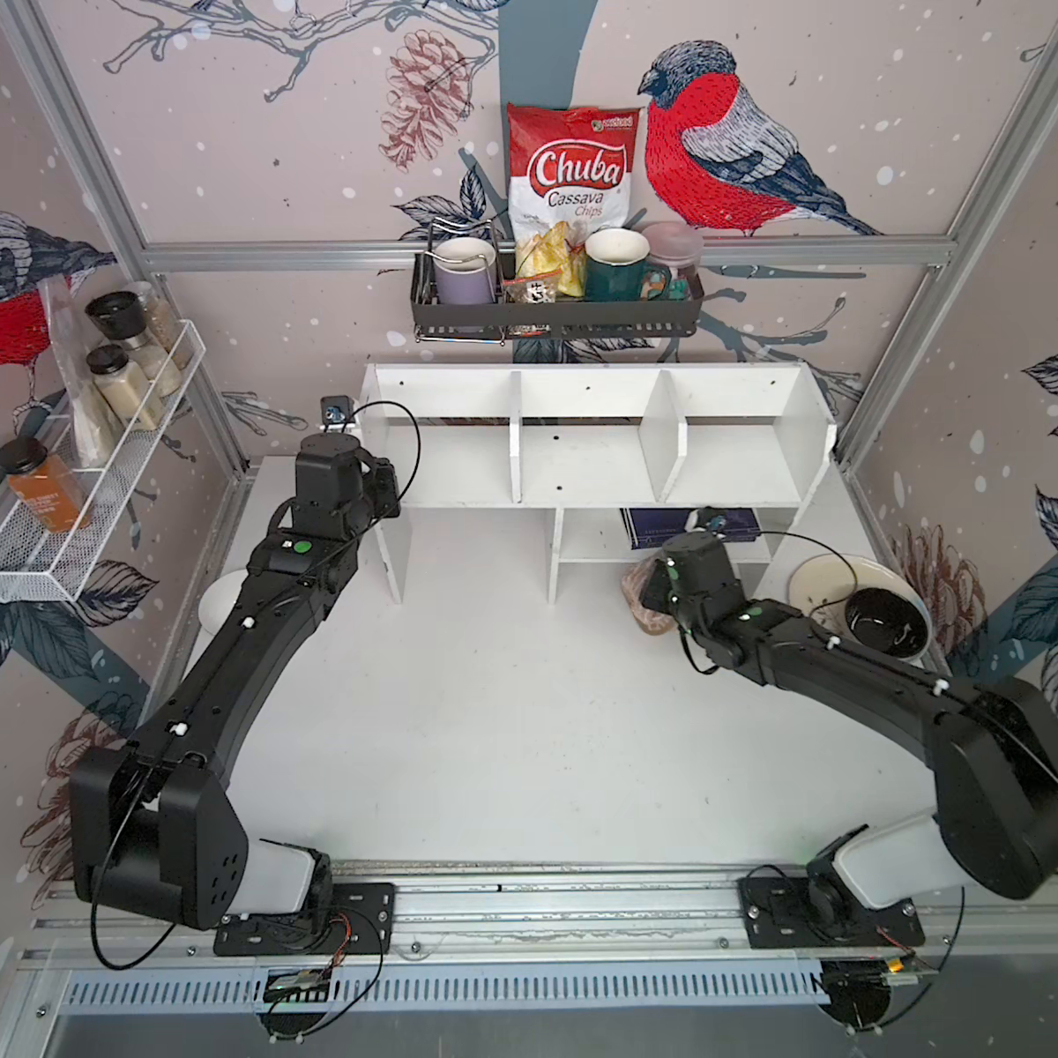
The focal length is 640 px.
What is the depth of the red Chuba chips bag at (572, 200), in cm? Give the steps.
True size ≈ 17.2 cm
Endpoints: (509, 197), (634, 203)
Size in the image = √((634 - 509)² + (203 - 197)²) = 125 px
Depth = focal length · true size / size in the image = 640 · 17.2 / 125 = 88.1 cm
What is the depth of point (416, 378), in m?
0.858
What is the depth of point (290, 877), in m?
0.613
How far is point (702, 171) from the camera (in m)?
0.904
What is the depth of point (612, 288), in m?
0.846
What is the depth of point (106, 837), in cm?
41.6
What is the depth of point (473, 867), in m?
0.802
